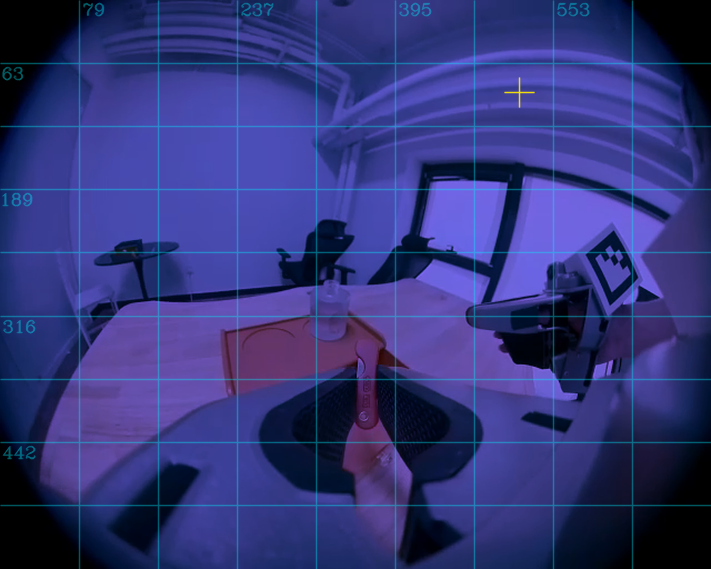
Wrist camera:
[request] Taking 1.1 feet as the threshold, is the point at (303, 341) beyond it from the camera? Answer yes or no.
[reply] no
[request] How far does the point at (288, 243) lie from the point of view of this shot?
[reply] 6.6 feet
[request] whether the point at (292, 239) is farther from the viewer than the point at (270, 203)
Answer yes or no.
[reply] yes
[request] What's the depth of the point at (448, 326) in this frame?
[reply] 1.8 feet
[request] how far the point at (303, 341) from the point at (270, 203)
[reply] 6.6 feet
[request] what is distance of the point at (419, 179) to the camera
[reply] 5.0 feet
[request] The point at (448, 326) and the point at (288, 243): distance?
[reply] 6.6 feet
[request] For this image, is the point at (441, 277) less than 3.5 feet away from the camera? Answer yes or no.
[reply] no
